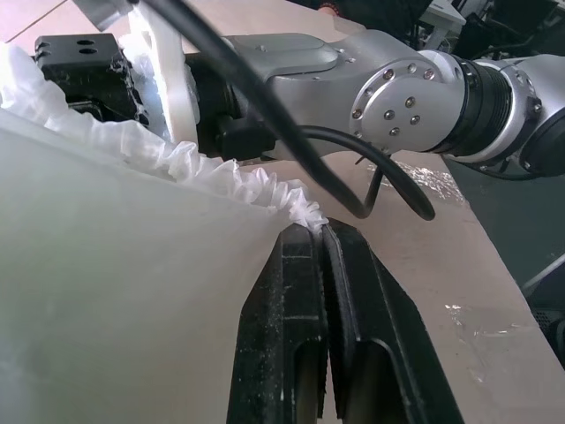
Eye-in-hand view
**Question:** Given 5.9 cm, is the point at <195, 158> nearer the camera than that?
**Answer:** No.

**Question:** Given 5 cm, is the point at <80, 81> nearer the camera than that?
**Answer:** No.

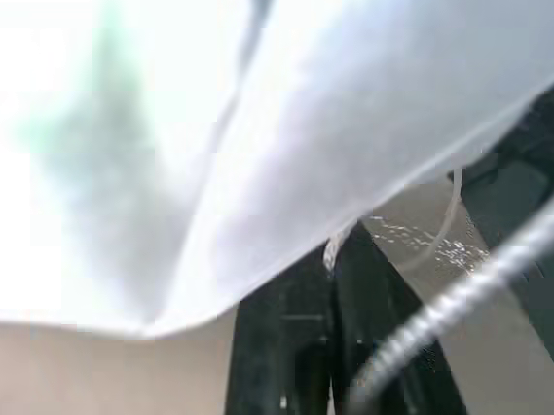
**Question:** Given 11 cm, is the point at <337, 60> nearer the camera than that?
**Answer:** Yes.

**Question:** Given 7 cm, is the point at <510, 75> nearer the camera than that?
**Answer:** No.

